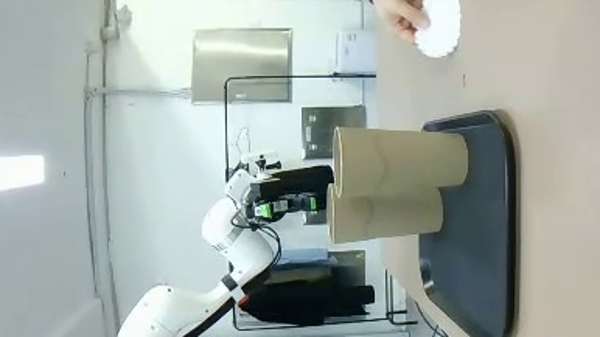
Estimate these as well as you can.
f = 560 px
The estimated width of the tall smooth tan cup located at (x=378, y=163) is 0.078 metres.
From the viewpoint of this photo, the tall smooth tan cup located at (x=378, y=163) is 0.649 metres away.
